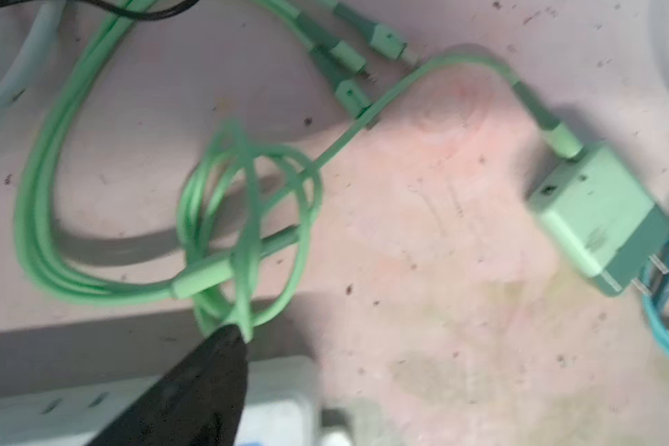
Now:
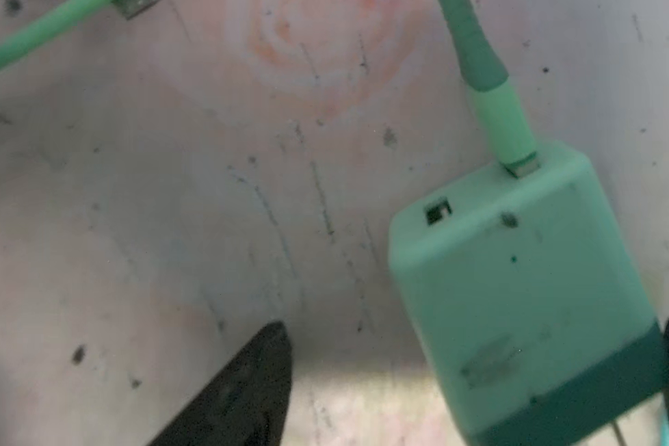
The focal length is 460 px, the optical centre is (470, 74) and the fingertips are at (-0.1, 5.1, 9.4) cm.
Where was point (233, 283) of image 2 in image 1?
[416, 244]
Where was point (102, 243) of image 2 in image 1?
[354, 231]
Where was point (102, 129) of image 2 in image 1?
[350, 175]
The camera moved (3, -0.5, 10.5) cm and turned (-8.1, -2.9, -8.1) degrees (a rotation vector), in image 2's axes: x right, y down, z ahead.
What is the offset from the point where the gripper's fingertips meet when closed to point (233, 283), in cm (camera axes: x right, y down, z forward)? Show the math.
Same point in image 1: (416, 244)
Lens distortion: small
Corrected for the turn = (416, 244) rotated by (8.1, 2.9, 8.1) degrees = (423, 166)
Shift in x = 423 − 233 = 190 px
Pixels from centre = 423 − 470 = -47 px
Depth = (focal length × move right − pixels from centre × move ahead) ÷ shift = (460 × 3 − (-47) × 10.5) ÷ 190 = (1380 − (-493.5)) ÷ 190 = 1873.5 ÷ 190 = 9.9 cm
Right of the camera ≈ -5.1 cm
Down from the camera ≈ 4.1 cm
Offset = (right, down, depth) − fingertips = (-5.1, 4.1, 9.9) − (-0.1, 5.1, 9.4) = (-5.0, -1.0, 0.5) cm
If I closed now, would that point be between the fingertips? maybe
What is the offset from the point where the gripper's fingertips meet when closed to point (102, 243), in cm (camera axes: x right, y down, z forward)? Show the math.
Same point in image 1: (354, 231)
Lens distortion: small
Corrected for the turn = (354, 231) rotated by (8.1, 2.9, 8.1) degrees = (366, 145)
Shift in x = 366 − 102 = 264 px
Pixels from centre = 366 − 470 = -104 px
Depth = (focal length × move right − pixels from centre × move ahead) ÷ shift = (460 × 3 − (-104) × 10.5) ÷ 264 = (1380 − (-1092)) ÷ 264 = 2472 ÷ 264 = 9.4 cm
Right of the camera ≈ -7.5 cm
Down from the camera ≈ 3.2 cm
Offset = (right, down, depth) − fingertips = (-7.5, 3.2, 9.4) − (-0.1, 5.1, 9.4) = (-7.4, -1.9, 0.0) cm
If I closed now, would that point be between the fingertips? no
